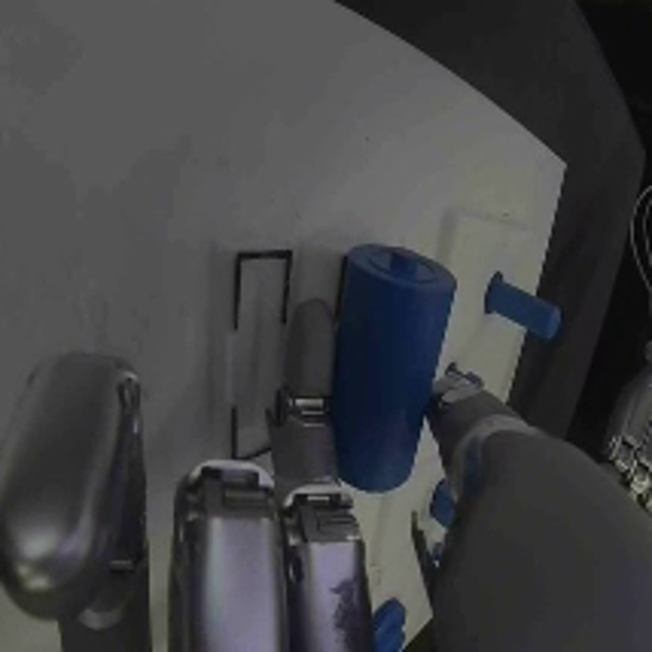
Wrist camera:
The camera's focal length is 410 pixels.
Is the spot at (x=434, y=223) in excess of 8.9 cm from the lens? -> Yep
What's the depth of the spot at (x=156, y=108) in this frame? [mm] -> 99 mm
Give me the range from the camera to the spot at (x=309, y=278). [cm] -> 14.6 cm
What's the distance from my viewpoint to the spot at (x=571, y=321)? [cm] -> 40.9 cm
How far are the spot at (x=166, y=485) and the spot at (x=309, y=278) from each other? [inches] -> 2.9 in
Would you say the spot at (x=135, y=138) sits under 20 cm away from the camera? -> Yep
